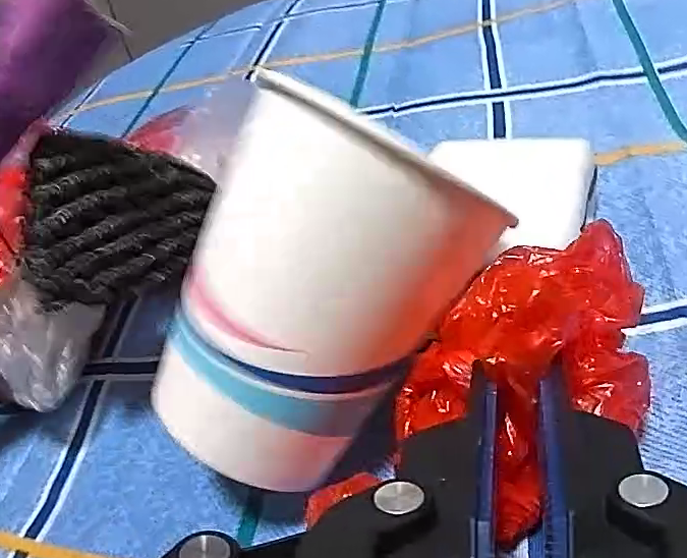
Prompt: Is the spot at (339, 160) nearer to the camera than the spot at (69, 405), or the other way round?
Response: The spot at (339, 160) is closer.

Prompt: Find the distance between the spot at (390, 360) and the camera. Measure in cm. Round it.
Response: I'd estimate 13 cm.

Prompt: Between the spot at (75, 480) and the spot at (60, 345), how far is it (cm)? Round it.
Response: About 4 cm, straight-line.

